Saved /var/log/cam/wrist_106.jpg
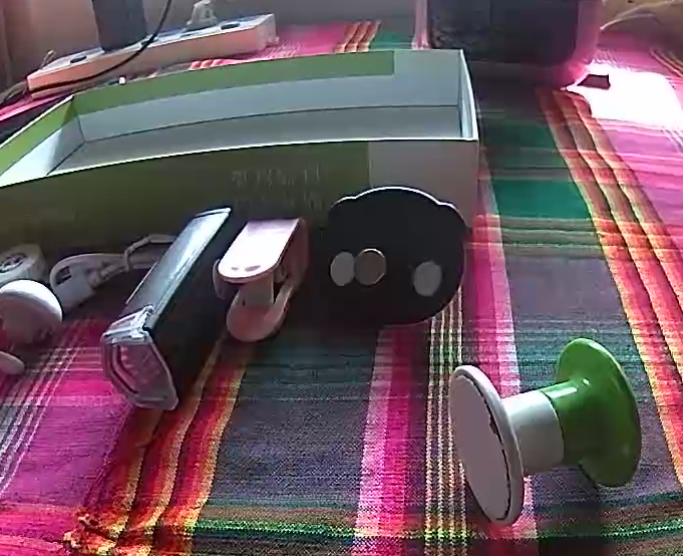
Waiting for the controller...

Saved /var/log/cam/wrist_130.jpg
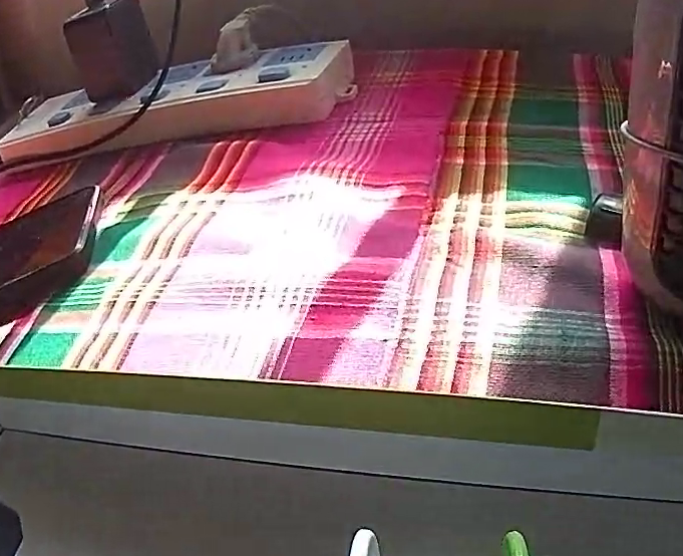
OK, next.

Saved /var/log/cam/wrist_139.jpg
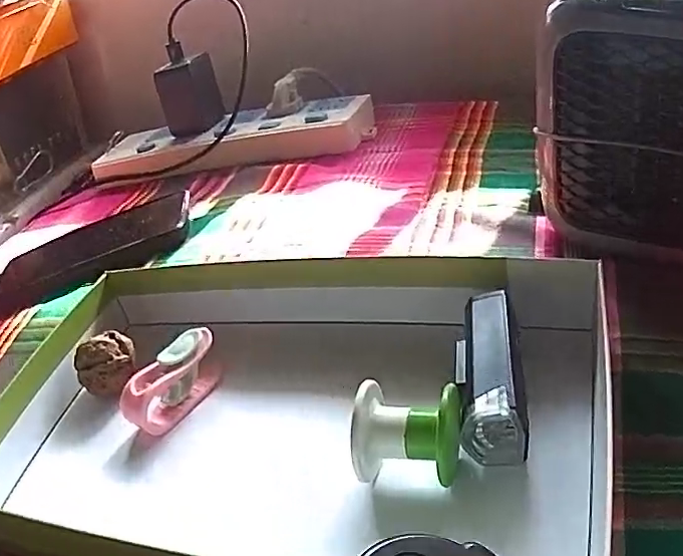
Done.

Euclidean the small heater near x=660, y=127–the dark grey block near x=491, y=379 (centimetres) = 14.0
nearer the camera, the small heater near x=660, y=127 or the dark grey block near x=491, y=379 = dark grey block
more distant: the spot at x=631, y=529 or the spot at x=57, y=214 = spot at x=57, y=214
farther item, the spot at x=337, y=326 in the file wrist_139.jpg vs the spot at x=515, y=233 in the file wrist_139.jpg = spot at x=515, y=233 in the file wrist_139.jpg
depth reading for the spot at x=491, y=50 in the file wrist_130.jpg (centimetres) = 39.9
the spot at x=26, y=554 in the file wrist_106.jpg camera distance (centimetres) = 12.8
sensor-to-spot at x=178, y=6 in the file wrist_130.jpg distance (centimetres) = 32.9
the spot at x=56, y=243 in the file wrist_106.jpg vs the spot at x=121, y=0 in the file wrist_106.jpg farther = spot at x=121, y=0 in the file wrist_106.jpg
